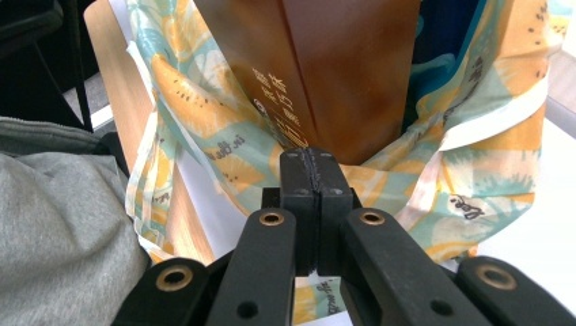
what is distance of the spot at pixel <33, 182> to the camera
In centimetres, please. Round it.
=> 24
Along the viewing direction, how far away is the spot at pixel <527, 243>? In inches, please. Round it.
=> 7
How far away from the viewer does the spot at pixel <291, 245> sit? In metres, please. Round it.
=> 0.06
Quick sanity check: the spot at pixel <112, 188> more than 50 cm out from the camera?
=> No
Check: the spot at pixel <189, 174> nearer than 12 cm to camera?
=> No
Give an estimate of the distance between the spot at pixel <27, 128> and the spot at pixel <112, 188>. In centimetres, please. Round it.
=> 14
